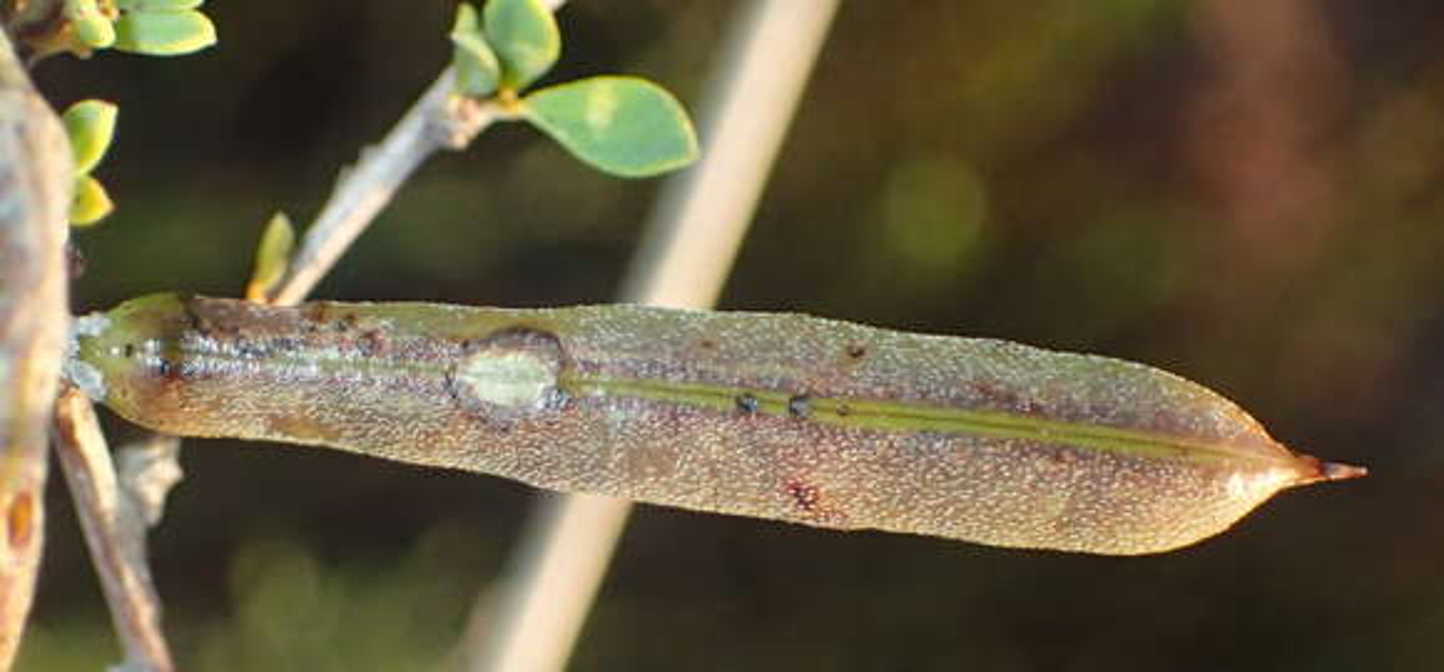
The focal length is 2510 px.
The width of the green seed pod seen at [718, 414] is 6 millimeters.
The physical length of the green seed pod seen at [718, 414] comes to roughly 39 millimeters.
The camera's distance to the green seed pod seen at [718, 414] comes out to 75 millimeters.
